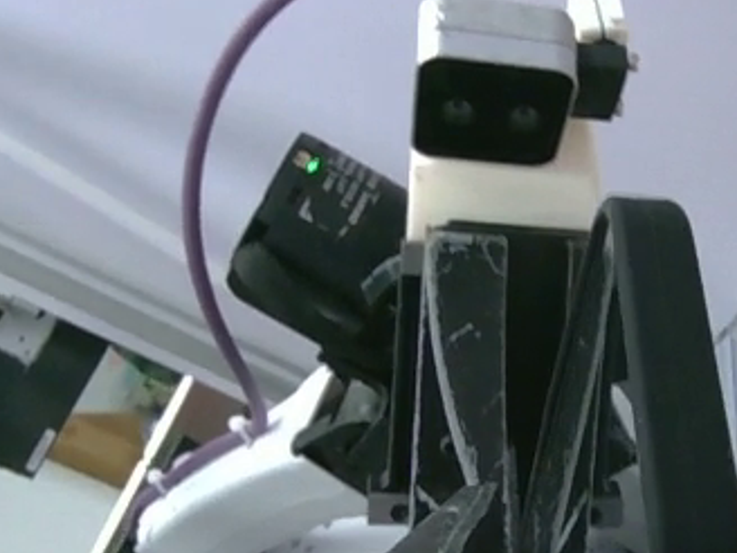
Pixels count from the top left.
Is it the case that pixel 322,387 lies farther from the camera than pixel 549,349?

yes

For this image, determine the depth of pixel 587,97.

264 mm

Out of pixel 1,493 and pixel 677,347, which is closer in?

pixel 677,347

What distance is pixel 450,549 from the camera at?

116 mm

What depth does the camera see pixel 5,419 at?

1262 mm

